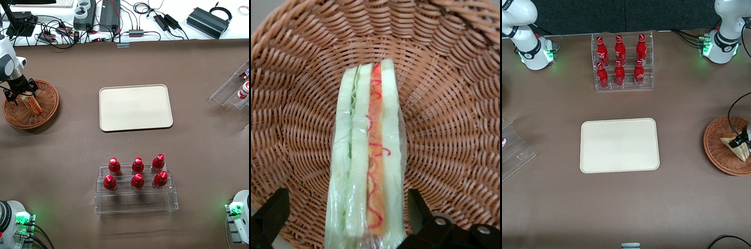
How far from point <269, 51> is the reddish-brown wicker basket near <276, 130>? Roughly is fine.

9 cm

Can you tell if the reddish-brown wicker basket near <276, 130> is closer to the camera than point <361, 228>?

No

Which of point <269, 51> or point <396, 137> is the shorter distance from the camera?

Point <396, 137>

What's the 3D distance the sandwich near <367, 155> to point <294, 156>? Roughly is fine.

14 cm

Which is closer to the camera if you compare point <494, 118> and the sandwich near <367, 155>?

The sandwich near <367, 155>

